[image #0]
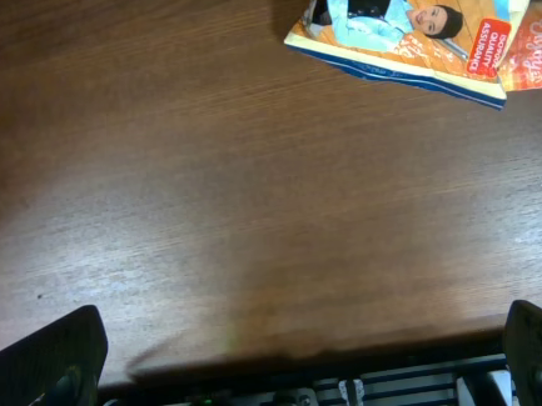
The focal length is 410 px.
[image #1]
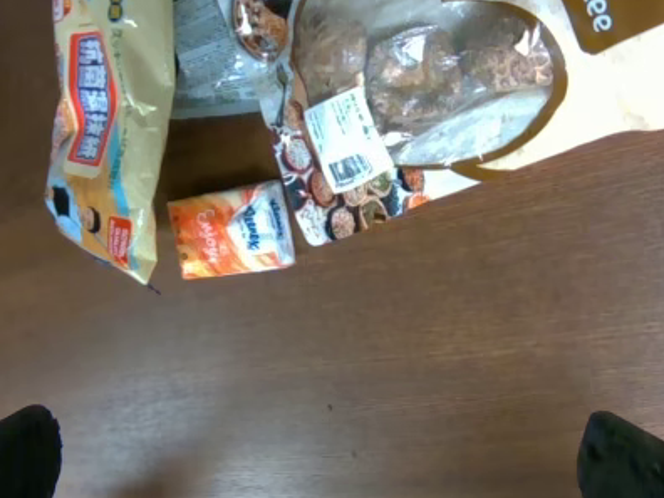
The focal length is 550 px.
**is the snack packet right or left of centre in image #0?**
right

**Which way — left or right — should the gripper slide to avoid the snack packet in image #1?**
left

